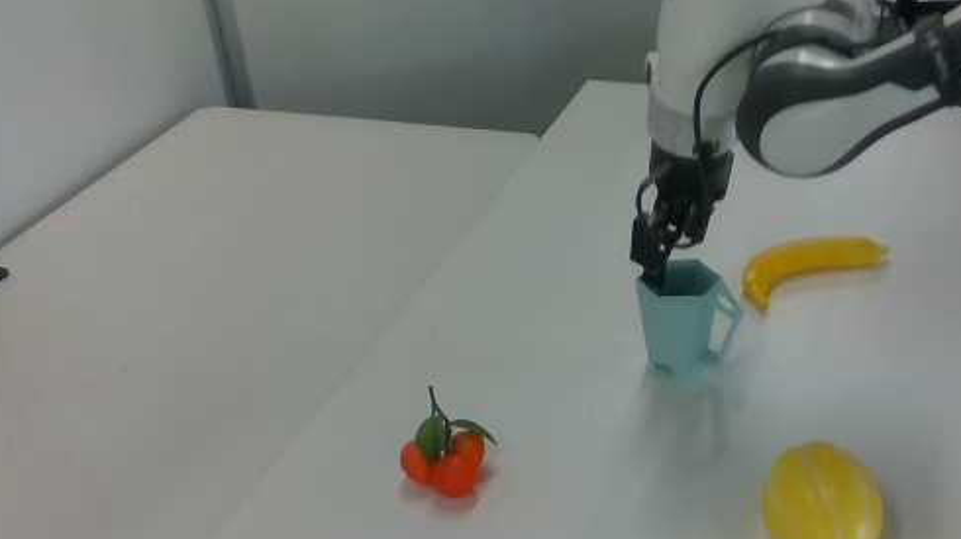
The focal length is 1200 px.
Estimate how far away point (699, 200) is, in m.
1.164
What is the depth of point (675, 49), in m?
0.985
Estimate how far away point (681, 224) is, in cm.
114.3
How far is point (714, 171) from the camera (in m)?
1.089
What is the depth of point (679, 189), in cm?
110.1
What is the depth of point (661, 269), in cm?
118.2
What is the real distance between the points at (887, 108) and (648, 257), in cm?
31.2
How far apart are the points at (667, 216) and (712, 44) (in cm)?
19.9
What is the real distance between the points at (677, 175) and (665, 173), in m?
0.013
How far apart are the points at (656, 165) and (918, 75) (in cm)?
28.7
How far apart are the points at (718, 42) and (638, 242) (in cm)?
22.6
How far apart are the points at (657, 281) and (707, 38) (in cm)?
29.2
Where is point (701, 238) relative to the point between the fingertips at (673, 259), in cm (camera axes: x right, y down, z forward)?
2.9, -2.3, 0.8
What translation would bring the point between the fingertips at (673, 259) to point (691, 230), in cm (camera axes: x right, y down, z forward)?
1.9, -3.2, 0.9
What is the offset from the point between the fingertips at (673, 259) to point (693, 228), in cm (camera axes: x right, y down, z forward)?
2.1, -3.3, 0.6
